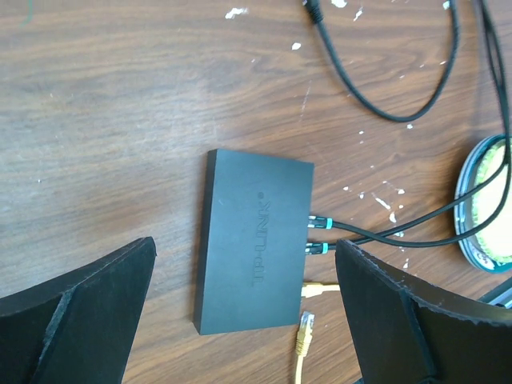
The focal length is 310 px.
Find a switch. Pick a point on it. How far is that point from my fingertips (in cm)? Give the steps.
Where the fingertips would meet: at (243, 246), depth ~ 14.8 cm
Switch: at (252, 240), depth ~ 27.8 cm
Ahead = object depth - fingertip depth = 27.8 - 14.8 = 13.0 cm
Right of the fingertips ~ 0.0 cm
Down from the fingertips ~ 1.6 cm
Straight-line distance = sqrt(ahead**2 + right**2 + down**2) = sqrt(13.0**2 + 0.0**2 + 1.6**2) = 13.1 cm
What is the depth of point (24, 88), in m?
0.22
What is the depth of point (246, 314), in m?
0.28
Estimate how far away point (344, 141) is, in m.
0.35
